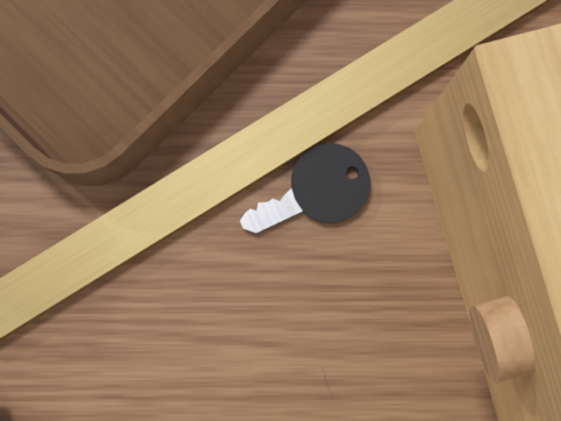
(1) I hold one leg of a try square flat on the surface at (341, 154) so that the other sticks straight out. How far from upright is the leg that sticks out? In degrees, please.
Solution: 0
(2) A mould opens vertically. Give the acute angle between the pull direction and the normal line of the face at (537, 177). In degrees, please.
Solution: 0
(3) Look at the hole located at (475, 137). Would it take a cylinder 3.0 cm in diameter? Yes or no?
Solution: no
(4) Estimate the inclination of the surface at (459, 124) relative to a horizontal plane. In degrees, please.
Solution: 89
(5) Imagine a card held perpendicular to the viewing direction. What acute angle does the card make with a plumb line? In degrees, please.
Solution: 83
